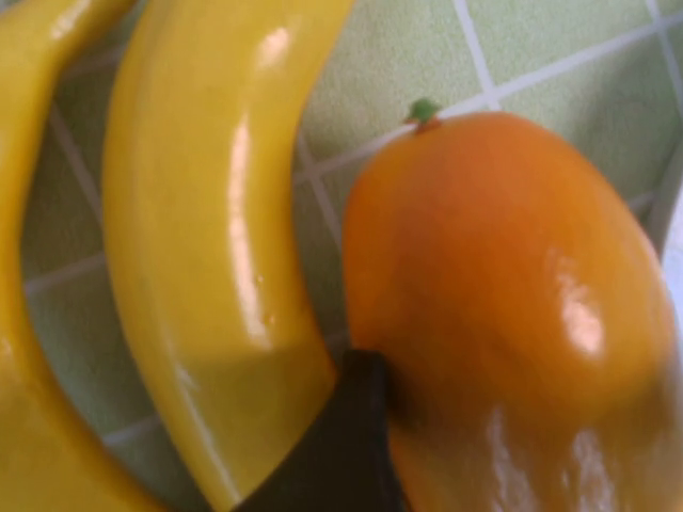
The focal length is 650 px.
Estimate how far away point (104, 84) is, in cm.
14.9
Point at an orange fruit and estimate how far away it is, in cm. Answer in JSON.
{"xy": [506, 288], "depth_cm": 9.9}
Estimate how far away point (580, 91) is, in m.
0.169
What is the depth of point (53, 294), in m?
0.151
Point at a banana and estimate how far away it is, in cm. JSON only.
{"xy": [217, 77], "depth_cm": 11.7}
